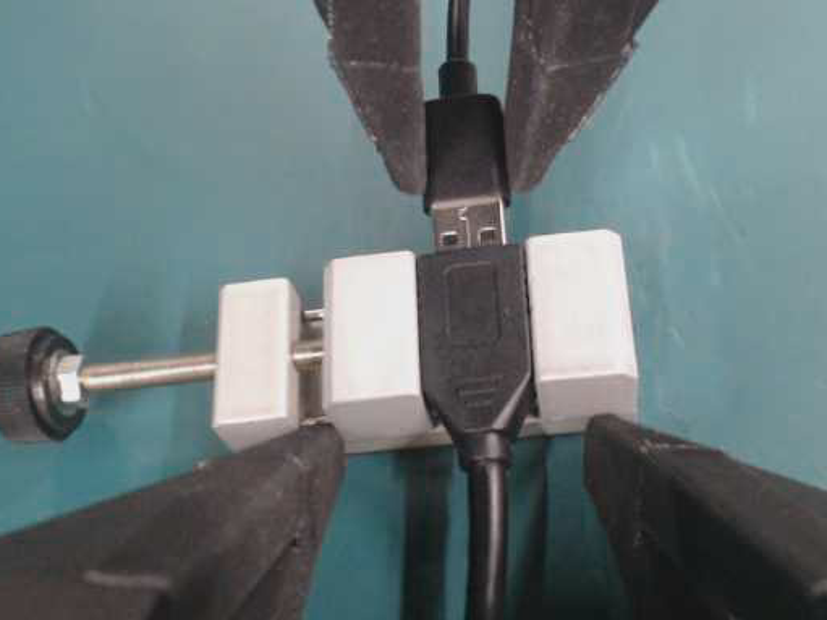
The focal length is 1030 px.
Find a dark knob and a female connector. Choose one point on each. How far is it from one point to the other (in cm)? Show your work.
Dark knob: at (29, 384), depth ≈ 16.4 cm
Female connector: at (476, 340), depth ≈ 14.9 cm
Gap across the image ≈ 7.1 cm
Depth gap = 16.4 − 14.9 = 1.5 cm
Distance = √(gap across the image² + depth gap²) = √(7.1² + 1.5²) = 7.3 cm
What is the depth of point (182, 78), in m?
0.210
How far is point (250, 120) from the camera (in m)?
0.204
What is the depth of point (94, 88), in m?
0.212
